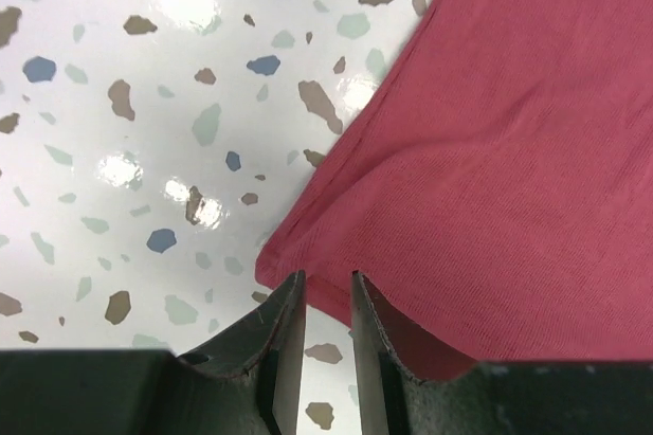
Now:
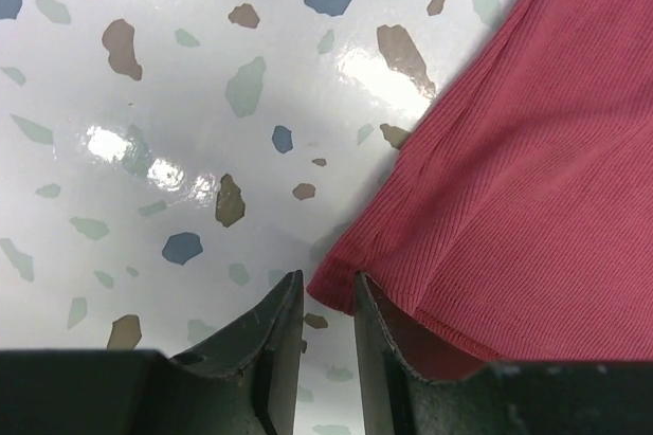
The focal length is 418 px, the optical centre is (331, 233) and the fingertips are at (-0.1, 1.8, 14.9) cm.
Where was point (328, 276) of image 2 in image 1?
[267, 261]
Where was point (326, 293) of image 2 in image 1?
[265, 275]
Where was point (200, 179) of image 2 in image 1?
[175, 189]
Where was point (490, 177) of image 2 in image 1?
[380, 187]
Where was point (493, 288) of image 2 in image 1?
[395, 272]
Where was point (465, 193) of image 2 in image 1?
[361, 198]
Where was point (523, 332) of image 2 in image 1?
[421, 309]
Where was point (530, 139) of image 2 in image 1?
[408, 160]
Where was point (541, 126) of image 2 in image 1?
[416, 150]
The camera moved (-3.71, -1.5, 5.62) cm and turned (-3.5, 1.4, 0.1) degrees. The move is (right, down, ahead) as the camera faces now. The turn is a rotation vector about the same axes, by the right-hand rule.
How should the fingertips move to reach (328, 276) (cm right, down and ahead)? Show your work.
Same point in image 1: (267, 261)
Lens distortion: small
Corrected for the turn = (267, 261) rotated by (3.5, -1.4, -0.1) degrees = (257, 236)
Shift in x = 257 − 328 = -71 px
Pixels from centre = 257 − 331 = -74 px
Depth = (focal length × move right − pixels from centre × move ahead) / shift = (418 × (-3.71) − (-74) × 5.62) / (-71) = (-1550.78 − (-415.88)) / (-71) = -1134.9 / (-71) = 16.0 cm
Right of the camera = (x − centre x) × depth / focal length = (328 − 331) × 16.0 / 418 = -0.1 cm
Down from the camera = (y − centre y) × depth / focal length = (276 − 233) × 16.0 / 418 = 1.6 cm
Offset = (right, down, depth) − fingertips = (-0.1, 1.6, 16.0) − (-0.1, 1.8, 14.9) = (0.0, -0.2, 1.1) cm
Between the fingers? maybe
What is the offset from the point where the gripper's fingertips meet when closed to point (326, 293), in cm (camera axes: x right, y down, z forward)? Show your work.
Same point in image 1: (265, 275)
Lens distortion: small
Corrected for the turn = (265, 275) rotated by (3.5, -1.4, -0.1) degrees = (255, 250)
Shift in x = 255 − 326 = -71 px
Pixels from centre = 255 − 331 = -76 px
Depth = (focal length × move right − pixels from centre × move ahead) / shift = (418 × (-3.71) − (-76) × 5.62) / (-71) = (-1550.78 − (-427.12)) / (-71) = -1123.66 / (-71) = 15.8 cm
Right of the camera = (x − centre x) × depth / focal length = (326 − 331) × 15.8 / 418 = -0.2 cm
Down from the camera = (y − centre y) × depth / focal length = (293 − 233) × 15.8 / 418 = 2.3 cm
Offset = (right, down, depth) − fingertips = (-0.2, 2.3, 15.8) − (-0.1, 1.8, 14.9) = (-0.1, 0.5, 0.9) cm
Between the fingers? yes
